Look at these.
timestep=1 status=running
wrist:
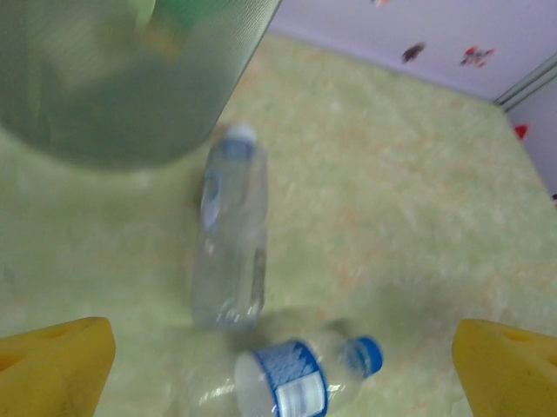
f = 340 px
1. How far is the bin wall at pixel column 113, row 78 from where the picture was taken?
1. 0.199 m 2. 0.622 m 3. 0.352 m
1
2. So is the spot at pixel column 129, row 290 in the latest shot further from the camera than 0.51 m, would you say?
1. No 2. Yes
1
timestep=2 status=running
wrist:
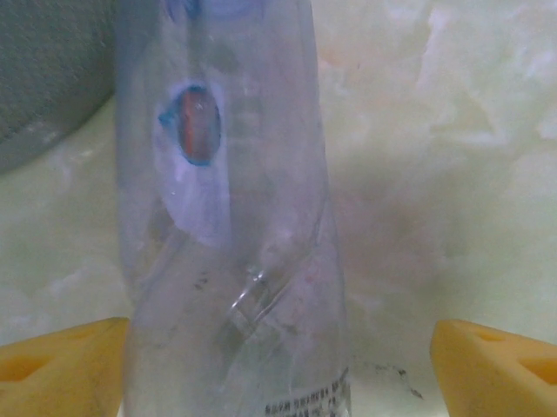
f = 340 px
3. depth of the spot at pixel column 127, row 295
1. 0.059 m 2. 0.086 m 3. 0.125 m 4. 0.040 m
3
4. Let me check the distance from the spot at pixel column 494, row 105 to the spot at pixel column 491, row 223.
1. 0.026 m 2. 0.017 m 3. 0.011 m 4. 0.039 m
4
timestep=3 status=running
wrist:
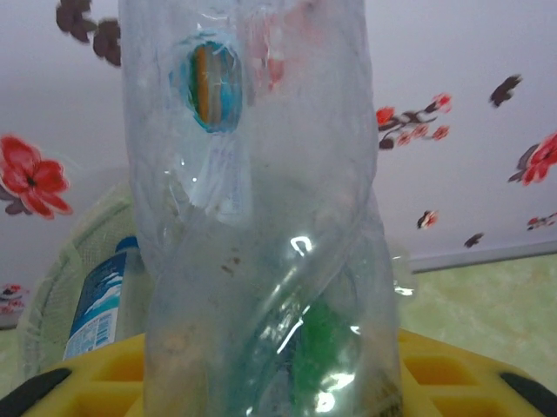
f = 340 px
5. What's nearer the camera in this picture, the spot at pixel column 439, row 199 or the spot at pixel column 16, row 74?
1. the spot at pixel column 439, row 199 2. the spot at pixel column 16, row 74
2
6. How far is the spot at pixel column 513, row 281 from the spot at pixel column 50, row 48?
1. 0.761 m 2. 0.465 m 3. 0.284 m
1
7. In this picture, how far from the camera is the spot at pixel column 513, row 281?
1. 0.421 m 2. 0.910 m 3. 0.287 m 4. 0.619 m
4
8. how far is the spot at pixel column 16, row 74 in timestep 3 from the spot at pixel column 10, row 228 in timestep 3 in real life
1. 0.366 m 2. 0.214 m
2
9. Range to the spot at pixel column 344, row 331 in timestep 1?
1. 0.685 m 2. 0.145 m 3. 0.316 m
3
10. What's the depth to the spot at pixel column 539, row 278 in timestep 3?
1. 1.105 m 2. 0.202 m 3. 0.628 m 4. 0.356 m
3
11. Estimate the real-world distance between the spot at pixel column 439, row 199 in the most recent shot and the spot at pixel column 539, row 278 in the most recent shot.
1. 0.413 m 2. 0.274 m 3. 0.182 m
2
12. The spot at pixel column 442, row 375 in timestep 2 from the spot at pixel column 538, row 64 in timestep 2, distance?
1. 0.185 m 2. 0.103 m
2
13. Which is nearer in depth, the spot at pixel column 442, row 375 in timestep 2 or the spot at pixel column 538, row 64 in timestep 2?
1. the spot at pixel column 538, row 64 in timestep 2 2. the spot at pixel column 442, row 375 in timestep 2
2
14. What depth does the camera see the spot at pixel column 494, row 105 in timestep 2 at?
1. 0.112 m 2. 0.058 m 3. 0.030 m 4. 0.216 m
1
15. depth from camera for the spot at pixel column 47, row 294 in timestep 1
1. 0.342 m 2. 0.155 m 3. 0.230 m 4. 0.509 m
3
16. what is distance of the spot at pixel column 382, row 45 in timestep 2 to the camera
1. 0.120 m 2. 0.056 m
1
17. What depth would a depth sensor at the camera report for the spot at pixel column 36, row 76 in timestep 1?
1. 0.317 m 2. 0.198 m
2
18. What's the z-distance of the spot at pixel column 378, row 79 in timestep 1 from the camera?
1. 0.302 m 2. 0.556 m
2
